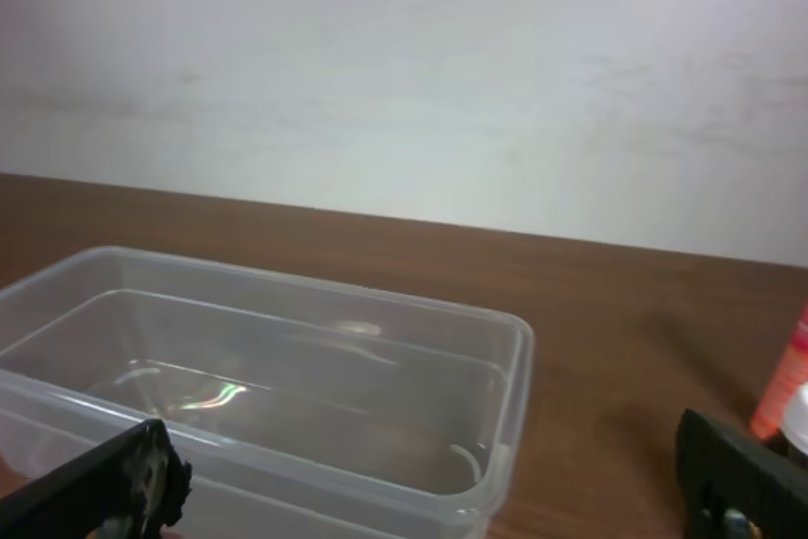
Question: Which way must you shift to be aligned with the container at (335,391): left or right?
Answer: left

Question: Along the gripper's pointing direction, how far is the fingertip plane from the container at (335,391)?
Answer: 8.0 inches

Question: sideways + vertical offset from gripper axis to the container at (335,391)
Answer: left 2.0 inches, down 5.9 inches

